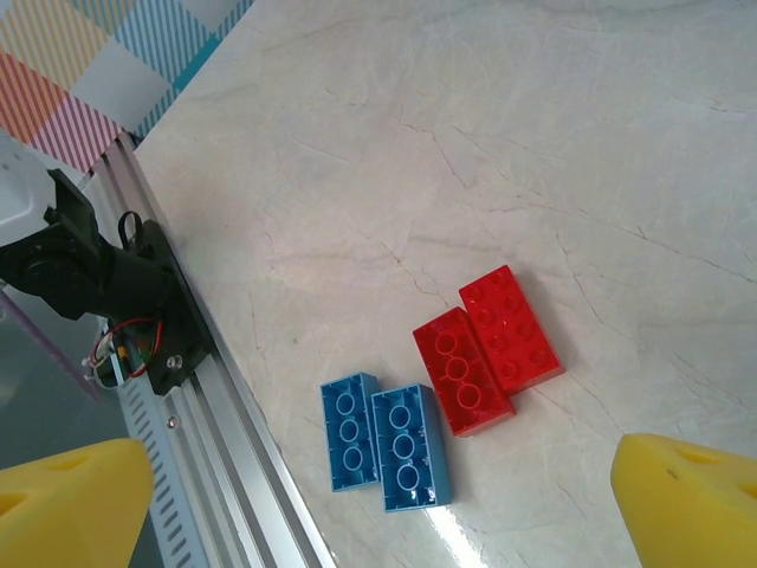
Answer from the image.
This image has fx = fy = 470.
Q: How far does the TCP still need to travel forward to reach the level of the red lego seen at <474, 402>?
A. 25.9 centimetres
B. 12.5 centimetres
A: B.
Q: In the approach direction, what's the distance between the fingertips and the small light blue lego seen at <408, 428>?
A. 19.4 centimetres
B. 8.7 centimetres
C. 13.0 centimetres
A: C.
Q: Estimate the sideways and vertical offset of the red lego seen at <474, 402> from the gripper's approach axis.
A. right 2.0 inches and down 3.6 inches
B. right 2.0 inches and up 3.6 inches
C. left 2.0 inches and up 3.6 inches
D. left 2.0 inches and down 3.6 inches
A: A.
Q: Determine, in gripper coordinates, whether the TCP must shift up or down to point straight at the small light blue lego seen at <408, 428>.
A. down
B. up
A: A.
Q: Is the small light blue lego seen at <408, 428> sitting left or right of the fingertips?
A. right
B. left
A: A.
